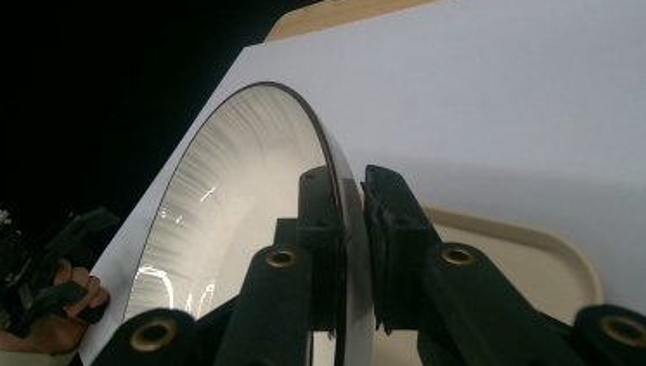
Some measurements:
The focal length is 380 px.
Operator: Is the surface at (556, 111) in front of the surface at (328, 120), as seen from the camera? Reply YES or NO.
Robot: YES
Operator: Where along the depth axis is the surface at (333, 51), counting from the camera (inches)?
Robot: Somewhere near 17.6 in.
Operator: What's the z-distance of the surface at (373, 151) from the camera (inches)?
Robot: 12.5 in or so.
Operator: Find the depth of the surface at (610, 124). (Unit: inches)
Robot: The camera is 8.4 in from the surface at (610, 124).
